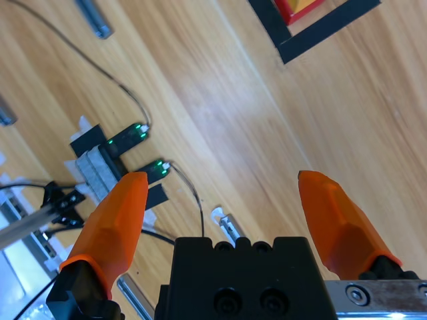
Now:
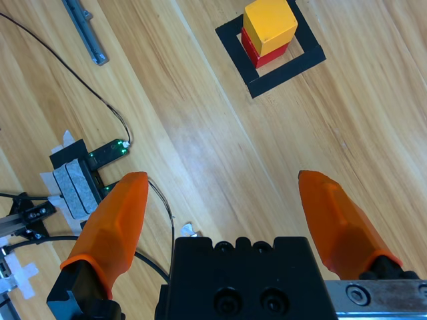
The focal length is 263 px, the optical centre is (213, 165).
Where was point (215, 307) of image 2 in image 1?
on the gripper
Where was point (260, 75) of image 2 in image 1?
[293, 34]
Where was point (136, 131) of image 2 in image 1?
[154, 112]
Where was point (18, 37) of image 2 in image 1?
[12, 12]
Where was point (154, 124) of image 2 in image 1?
[172, 103]
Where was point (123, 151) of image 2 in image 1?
[142, 136]
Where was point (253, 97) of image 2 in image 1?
[284, 62]
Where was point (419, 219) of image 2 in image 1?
out of view
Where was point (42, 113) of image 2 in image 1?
[54, 99]
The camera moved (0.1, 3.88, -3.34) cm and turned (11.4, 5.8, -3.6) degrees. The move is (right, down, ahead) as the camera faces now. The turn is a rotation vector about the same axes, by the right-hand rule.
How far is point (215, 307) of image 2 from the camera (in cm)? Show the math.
In image 1: it moves with the camera, so can't triangulate
Depth ~ 6.4 cm
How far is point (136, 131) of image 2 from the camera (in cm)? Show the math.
In image 1: (154, 112)
Lens distortion: small
Without the rotation = (154, 112) rotated by (-11.4, -5.8, 3.6) degrees = (129, 160)
Shift in y = 160 - 131 = 29 px
Pixels from centre = 160 - 165 = -5 px
Depth = (focal length * move down - pixels from centre * move ahead) / shift = (263 * 3.88 - (-5) * (-3.34)) / 29 = (1020.44 - 16.7) / 29 = 1003.74 / 29 = 34.6 cm
